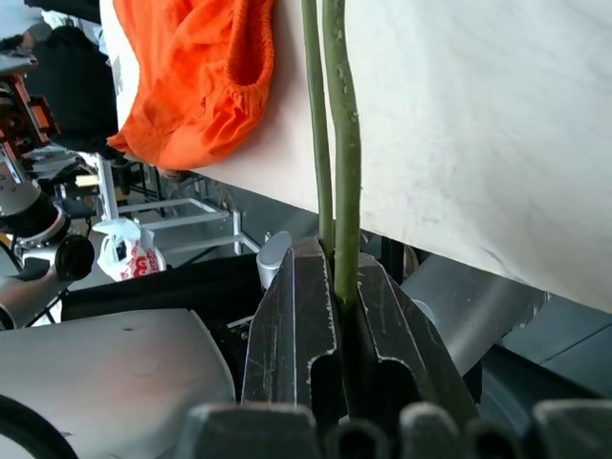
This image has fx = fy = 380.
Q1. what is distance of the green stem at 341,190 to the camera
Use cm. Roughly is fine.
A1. 7 centimeters

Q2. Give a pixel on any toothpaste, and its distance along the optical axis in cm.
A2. not visible

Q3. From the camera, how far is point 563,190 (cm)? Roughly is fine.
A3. 11 centimeters

